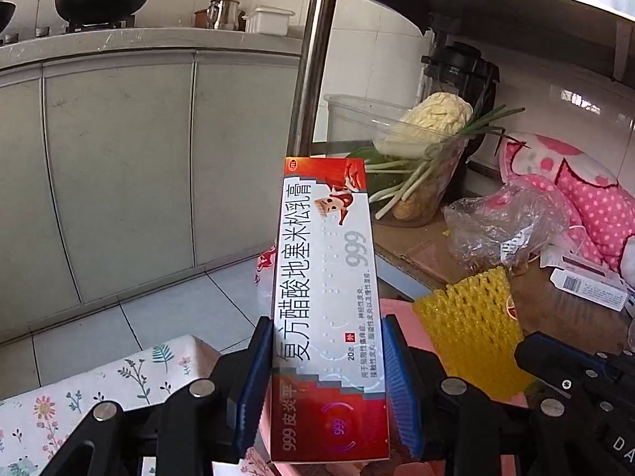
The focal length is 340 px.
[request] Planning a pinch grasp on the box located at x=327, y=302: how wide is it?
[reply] That'd be about 4.1 cm.
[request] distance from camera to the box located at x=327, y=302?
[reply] Depth: 12.5 cm.
